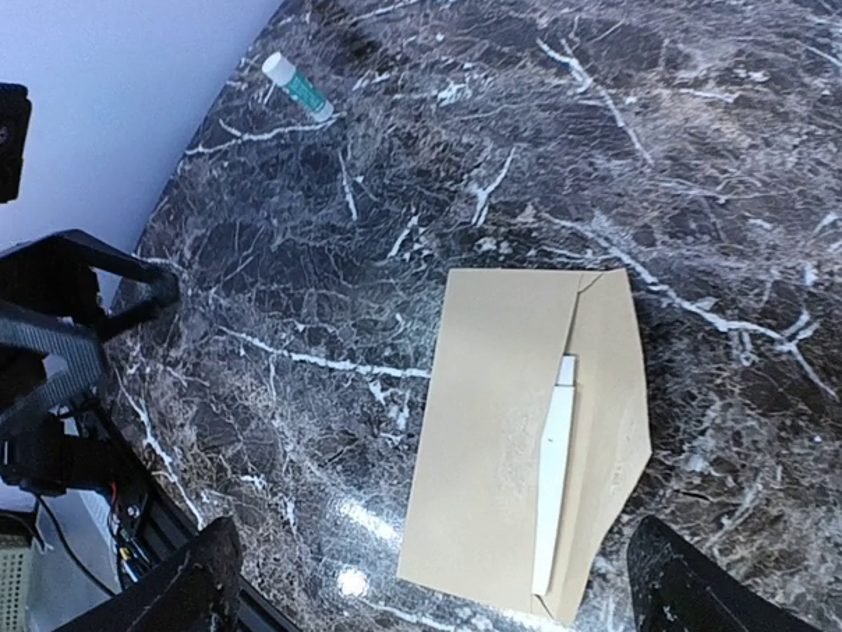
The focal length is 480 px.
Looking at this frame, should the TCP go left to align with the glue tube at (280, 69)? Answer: yep
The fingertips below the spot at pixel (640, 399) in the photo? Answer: yep
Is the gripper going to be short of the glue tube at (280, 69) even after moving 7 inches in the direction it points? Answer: yep
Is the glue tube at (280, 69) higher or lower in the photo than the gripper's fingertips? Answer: higher
